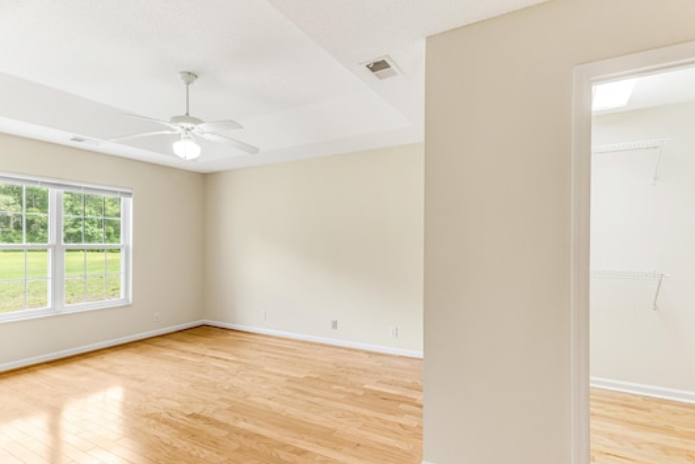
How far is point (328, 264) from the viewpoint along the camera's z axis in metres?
4.76

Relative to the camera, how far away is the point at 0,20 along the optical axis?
2233mm

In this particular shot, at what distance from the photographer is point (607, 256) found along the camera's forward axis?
125 inches

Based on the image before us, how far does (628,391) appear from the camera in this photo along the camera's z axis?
9.89 feet

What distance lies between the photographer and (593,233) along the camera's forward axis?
3.25 meters

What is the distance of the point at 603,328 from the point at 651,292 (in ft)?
1.55

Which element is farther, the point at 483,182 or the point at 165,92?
the point at 165,92

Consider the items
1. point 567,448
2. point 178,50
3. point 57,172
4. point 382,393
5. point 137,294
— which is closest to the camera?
point 567,448

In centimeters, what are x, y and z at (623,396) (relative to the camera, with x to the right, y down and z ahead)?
(233, 139, 295)

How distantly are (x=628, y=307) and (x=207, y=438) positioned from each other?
353 cm

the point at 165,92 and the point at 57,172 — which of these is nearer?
the point at 165,92

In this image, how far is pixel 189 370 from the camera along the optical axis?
3.76m

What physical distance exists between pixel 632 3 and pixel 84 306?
18.8ft

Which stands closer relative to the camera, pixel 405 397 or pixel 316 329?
pixel 405 397

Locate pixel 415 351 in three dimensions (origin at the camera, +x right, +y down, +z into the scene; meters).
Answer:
(0.79, 1.41, 4.14)

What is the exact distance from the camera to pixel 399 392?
10.3ft

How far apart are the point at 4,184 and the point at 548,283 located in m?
5.17

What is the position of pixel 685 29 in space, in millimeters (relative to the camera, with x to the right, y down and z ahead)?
(1404, -839, 1509)

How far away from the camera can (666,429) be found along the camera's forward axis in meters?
2.43

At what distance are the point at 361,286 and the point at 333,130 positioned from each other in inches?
75.2

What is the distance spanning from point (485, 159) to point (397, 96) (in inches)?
49.7

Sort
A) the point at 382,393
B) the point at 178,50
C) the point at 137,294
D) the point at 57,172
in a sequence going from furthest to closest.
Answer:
the point at 137,294 > the point at 57,172 > the point at 382,393 > the point at 178,50

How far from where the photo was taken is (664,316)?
295 cm
